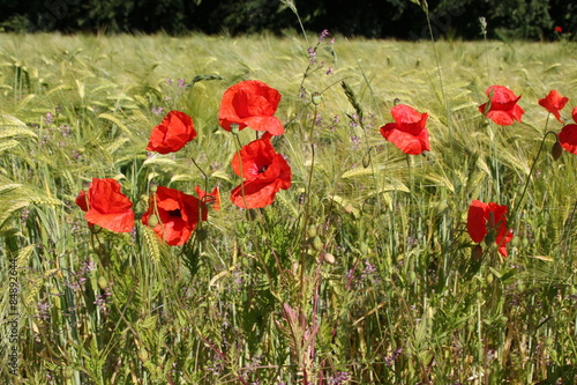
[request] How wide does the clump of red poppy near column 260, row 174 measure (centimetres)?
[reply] 6.8 cm
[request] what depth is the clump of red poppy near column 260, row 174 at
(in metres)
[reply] 1.086 m
